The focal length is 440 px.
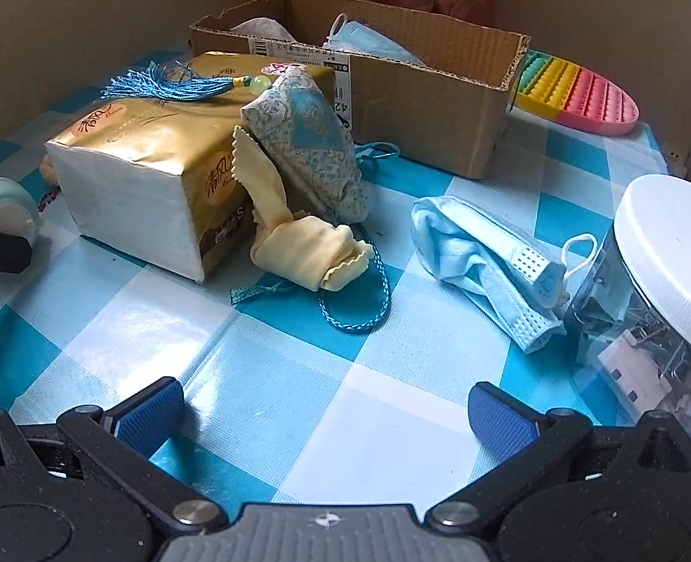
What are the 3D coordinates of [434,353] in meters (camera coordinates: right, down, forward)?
(0.035, 0.029, 0.172)

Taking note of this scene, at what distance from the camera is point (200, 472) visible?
0.433 feet

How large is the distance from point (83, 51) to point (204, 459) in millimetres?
433

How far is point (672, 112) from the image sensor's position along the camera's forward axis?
845 mm

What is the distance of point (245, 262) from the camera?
20.1 cm

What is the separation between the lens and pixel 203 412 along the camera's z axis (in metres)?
0.148

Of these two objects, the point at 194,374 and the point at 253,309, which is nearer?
the point at 194,374

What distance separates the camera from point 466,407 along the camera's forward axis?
15.5cm

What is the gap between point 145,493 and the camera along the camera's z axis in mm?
59

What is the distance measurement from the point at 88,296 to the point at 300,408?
11.5cm

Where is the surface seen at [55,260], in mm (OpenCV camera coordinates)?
(-153, -11, 197)

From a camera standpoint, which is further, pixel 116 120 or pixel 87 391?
pixel 116 120

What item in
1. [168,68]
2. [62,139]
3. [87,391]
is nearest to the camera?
[87,391]

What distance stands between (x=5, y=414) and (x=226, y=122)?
14.2cm

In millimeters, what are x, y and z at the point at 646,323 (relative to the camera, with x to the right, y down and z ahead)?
(108, 15, 130)

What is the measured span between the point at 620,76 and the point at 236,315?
3.743ft

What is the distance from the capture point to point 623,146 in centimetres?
33.4

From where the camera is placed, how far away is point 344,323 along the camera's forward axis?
179 mm

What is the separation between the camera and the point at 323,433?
0.478ft

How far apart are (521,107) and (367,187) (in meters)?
0.211

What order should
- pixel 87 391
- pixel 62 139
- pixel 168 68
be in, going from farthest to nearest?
pixel 168 68 > pixel 62 139 > pixel 87 391

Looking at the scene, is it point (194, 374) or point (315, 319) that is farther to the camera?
point (315, 319)

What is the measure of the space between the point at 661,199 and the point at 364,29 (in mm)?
286
